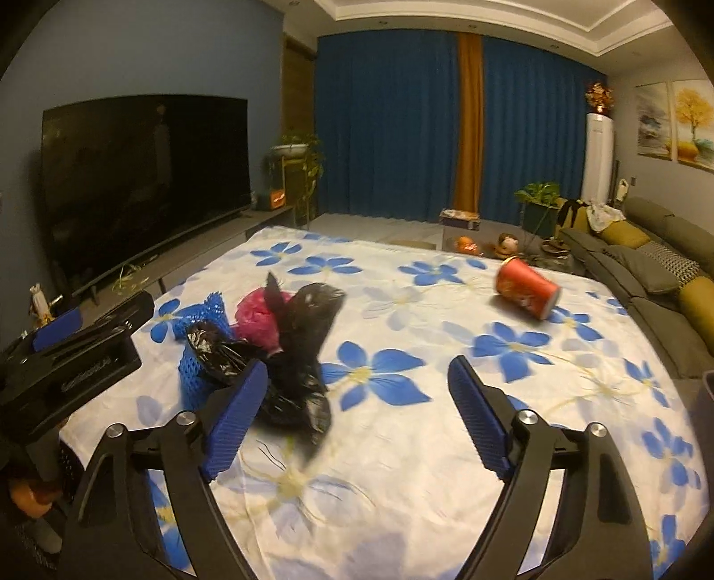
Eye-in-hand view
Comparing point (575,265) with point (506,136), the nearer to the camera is point (575,265).
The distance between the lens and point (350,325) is 32.2 cm.
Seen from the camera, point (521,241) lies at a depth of 112.3 cm.
